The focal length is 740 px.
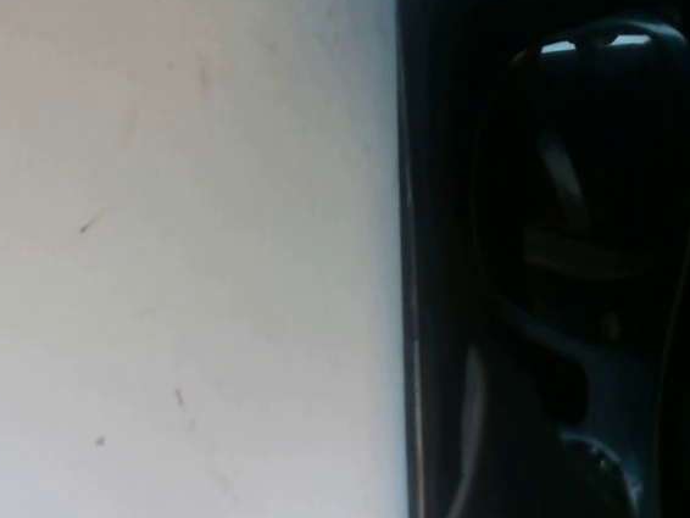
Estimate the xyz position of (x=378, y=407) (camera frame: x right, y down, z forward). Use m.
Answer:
(0.008, 0.035, 0.172)

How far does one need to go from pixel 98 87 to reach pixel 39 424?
8.2 cm

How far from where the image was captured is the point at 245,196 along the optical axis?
16.5 centimetres

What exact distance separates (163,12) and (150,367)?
0.08 metres

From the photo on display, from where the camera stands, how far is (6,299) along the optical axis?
0.17 metres

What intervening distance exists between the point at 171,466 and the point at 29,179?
7.5 centimetres

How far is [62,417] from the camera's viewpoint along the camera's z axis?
178 millimetres

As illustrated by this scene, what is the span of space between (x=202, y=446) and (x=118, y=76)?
0.288 ft

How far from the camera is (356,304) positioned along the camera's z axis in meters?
0.17

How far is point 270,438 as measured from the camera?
17.7cm

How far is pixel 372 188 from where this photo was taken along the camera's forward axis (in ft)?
0.53

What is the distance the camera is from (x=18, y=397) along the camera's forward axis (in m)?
0.18

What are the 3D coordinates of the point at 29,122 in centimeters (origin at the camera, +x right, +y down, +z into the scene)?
(-7.0, -3.0, 16.5)

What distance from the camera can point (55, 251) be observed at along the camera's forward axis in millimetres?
170

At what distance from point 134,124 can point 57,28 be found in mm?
26

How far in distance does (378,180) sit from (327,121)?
17mm

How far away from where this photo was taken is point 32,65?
0.16m

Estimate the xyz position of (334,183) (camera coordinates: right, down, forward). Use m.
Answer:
(-0.002, -0.017, 0.162)
